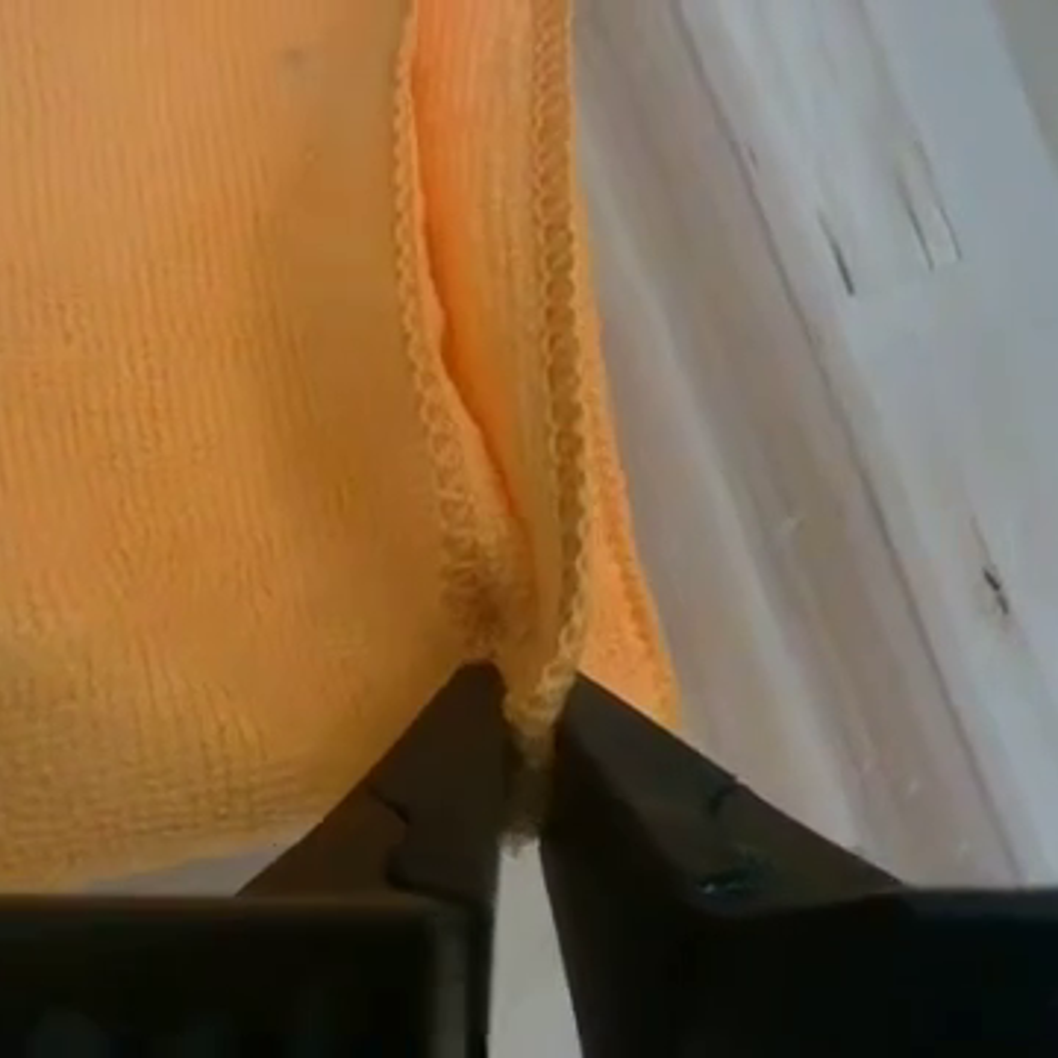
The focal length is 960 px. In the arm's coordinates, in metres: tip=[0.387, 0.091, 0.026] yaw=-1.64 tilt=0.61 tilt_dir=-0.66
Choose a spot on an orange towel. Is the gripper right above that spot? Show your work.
Orange towel: pixel (48, 442)
Spot straight below the gripper: (395, 687)
Gap right in the image ~ -0.051 m
Gap up in the image ~ 0.034 m
Image right, in the arm's axes = (cos(yaw), sin(yaw)) = (cos(-1.64), sin(-1.64)) = (-0.069, -0.998)
Image up, in the arm's axes = (-sin(yaw), cos(yaw)) = (0.998, -0.069)
Move = gap right * image right + gap up * image up = -0.051 * (-0.069, -0.998) + 0.034 * (0.998, -0.069) = (0.037, 0.049) m
Goal = tip + move = (0.387, 0.091) + (0.037, 0.049) = (0.424, 0.140) m
Length of the move = sqrt(0.037**2 + 0.049**2) = 0.061 m
Lined up (within 0.02 m)? 0.061 >= 0.02, so no
